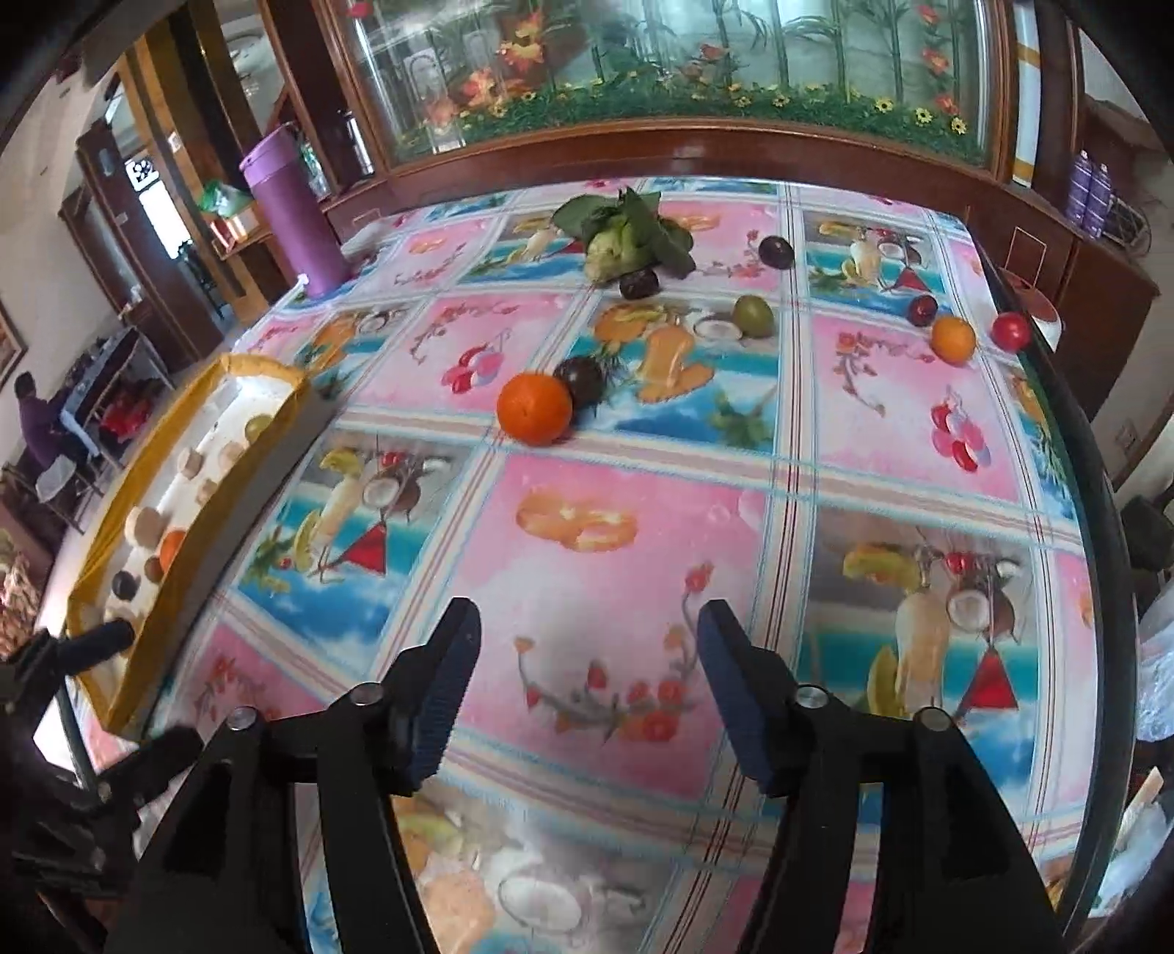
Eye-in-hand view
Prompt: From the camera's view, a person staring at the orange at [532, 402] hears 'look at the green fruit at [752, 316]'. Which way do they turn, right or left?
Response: right

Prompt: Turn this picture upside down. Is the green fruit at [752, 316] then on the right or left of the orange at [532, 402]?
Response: left

